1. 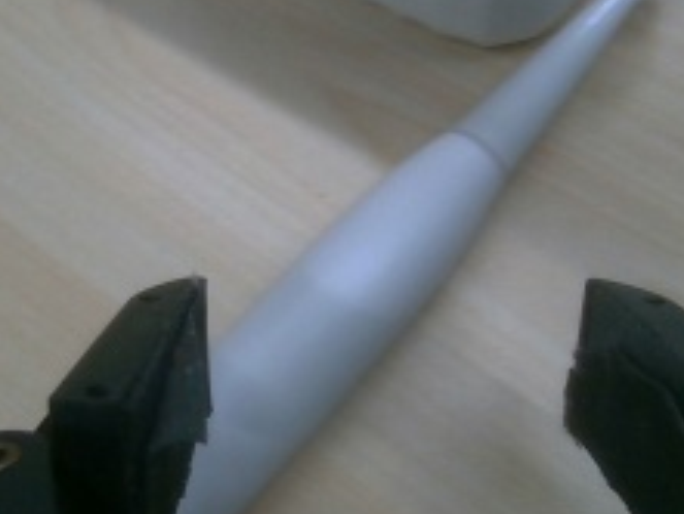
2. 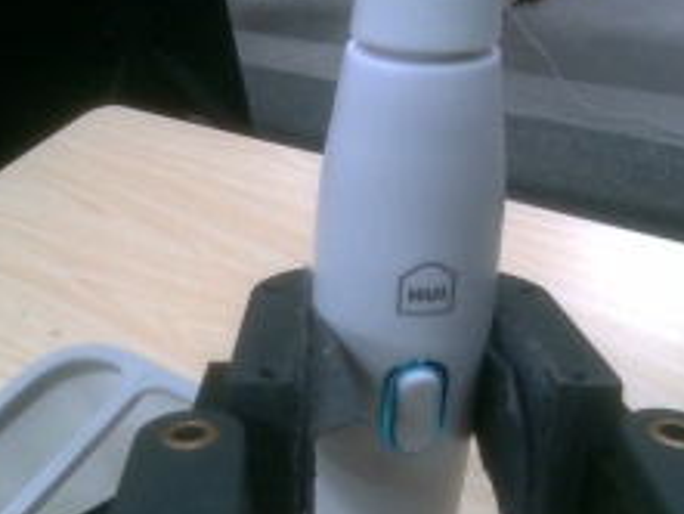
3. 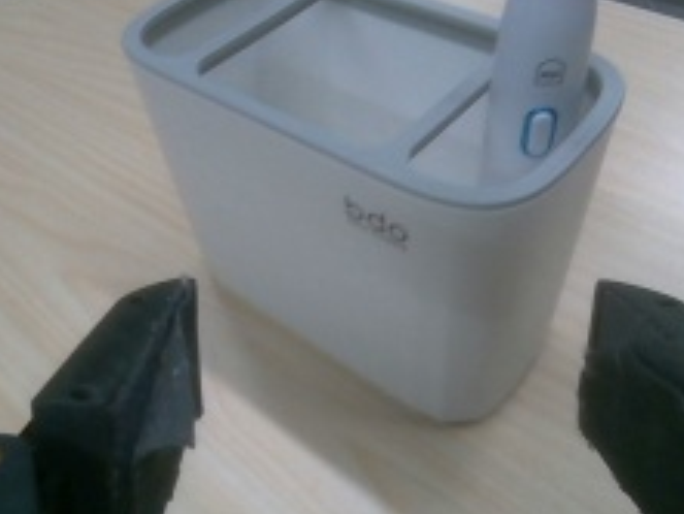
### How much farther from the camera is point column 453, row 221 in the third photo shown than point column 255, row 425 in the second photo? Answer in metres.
0.087m

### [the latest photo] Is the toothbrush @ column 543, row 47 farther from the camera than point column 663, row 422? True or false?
true

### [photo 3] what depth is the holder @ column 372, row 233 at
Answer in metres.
0.182m

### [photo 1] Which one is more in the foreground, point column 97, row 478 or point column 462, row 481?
point column 97, row 478

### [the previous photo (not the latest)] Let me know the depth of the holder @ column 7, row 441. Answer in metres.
0.198m

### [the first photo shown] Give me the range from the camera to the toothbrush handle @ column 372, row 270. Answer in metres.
0.141m

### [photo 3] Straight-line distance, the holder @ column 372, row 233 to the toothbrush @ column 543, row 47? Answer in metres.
0.062m

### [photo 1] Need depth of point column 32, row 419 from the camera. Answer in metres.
0.143m

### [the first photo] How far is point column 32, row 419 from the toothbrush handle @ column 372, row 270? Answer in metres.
0.080m

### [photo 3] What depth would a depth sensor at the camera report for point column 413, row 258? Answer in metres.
0.178m

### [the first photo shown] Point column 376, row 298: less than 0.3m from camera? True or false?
true

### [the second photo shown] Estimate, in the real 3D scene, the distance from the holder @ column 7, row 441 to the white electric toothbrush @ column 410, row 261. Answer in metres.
0.168m

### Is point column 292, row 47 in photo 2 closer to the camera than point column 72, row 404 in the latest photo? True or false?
false

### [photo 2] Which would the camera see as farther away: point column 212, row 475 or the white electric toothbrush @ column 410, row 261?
the white electric toothbrush @ column 410, row 261

